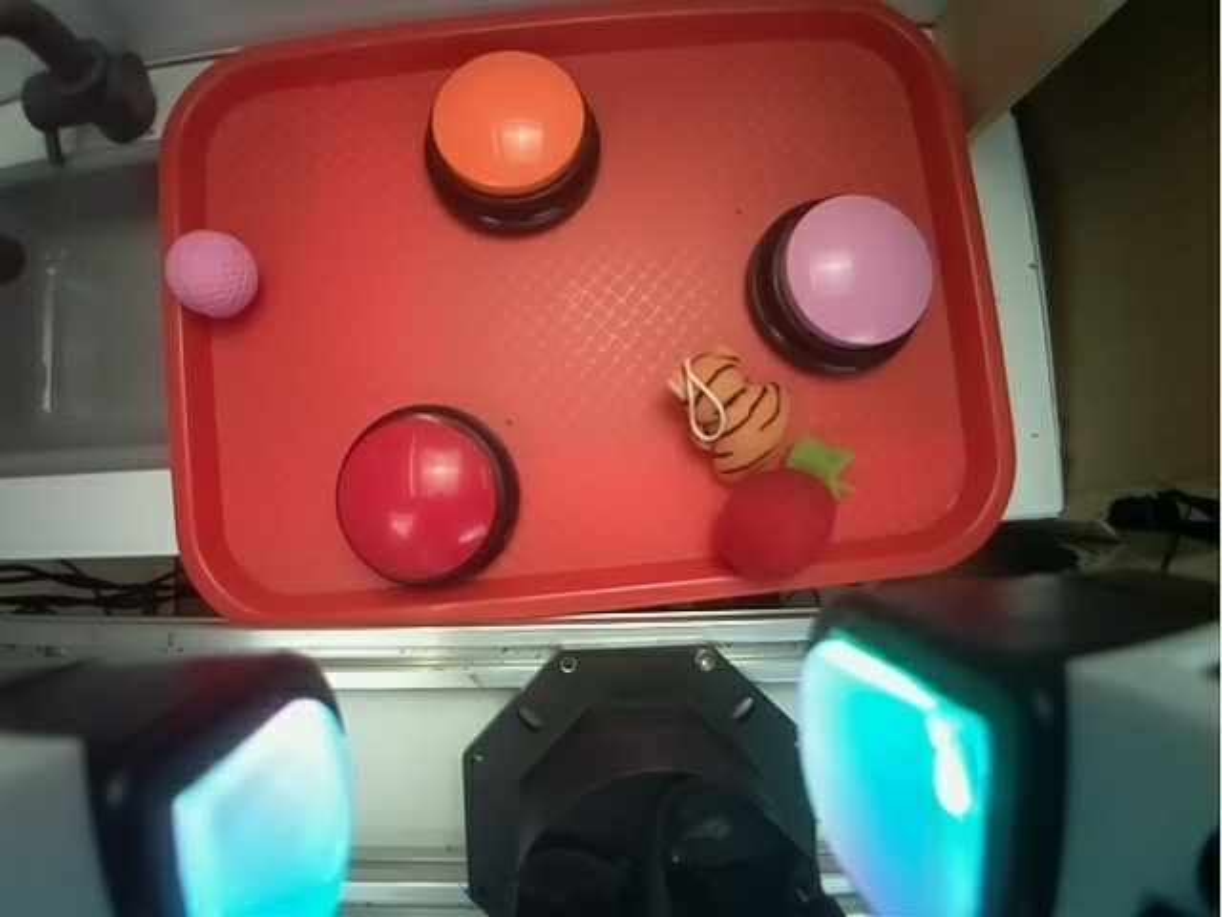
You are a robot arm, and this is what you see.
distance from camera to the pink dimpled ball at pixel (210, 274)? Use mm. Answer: 285
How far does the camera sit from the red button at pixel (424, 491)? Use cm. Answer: 27.1
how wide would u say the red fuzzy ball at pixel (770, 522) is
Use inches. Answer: 1.8
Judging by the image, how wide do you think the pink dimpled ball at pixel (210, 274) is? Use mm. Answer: 42
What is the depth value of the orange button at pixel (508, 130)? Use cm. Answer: 28.5
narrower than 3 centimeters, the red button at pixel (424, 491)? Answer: Nope.
